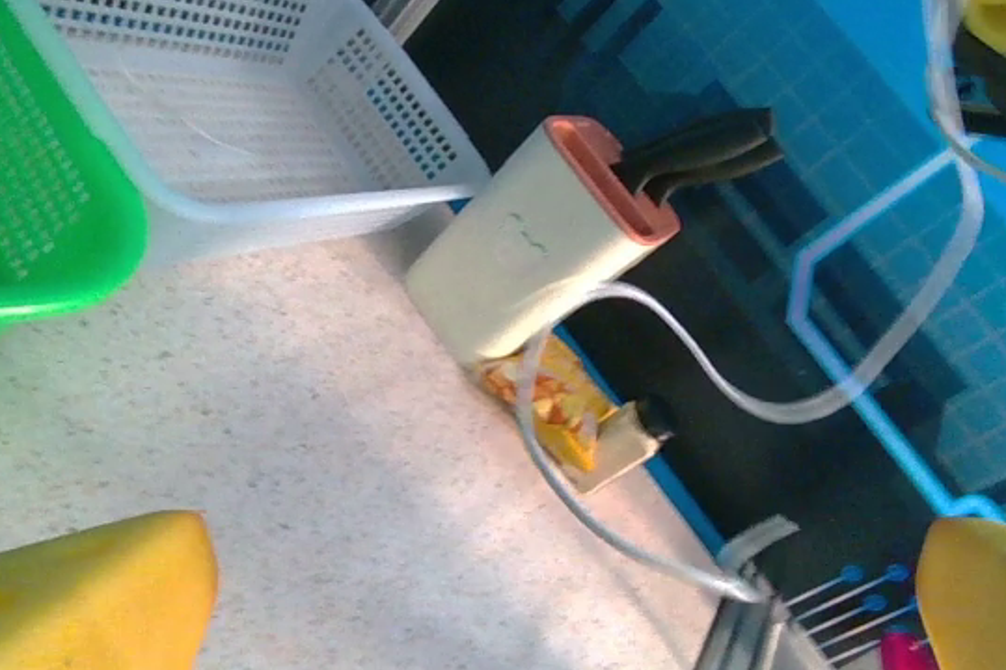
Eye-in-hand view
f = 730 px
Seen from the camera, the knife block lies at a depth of 570 mm.
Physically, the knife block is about 209 mm in length.
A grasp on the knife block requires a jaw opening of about 119 mm.
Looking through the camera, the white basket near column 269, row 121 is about 648 mm away.
